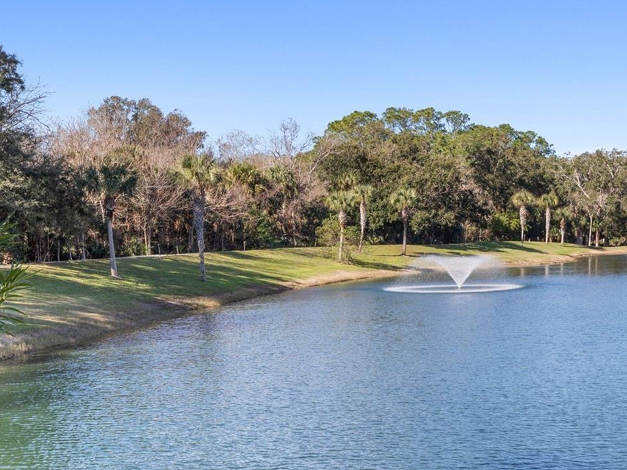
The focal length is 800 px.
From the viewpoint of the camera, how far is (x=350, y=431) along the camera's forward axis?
21203 mm

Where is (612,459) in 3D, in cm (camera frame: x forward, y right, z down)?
(1803, 687, 516)

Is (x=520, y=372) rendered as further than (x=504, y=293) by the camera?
No

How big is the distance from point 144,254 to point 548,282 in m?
36.2

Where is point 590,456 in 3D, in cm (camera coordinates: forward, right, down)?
(1830, 644, 516)

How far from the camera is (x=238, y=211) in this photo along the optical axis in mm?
80192

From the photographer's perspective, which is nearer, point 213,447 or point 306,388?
point 213,447

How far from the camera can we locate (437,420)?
2195 cm

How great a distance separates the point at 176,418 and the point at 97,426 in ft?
7.25

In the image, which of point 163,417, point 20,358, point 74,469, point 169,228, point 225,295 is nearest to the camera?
point 74,469

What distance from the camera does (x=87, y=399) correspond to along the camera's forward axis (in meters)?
25.8

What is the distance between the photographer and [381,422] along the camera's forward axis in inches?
867

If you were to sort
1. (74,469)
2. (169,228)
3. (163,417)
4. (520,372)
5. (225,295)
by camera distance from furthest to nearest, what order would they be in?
(169,228)
(225,295)
(520,372)
(163,417)
(74,469)

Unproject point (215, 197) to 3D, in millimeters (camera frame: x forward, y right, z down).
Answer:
(78519, -9636, -3707)

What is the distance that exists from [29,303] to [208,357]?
1275 centimetres

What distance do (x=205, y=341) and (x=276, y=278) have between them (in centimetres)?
3111

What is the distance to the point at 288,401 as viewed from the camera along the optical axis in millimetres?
25015

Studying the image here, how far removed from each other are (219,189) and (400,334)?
42440 millimetres

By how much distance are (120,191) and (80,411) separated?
3199 cm

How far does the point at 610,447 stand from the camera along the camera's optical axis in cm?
1898

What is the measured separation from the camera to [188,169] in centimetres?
6202

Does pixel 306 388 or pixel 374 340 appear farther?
pixel 374 340

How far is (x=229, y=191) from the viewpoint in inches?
3090
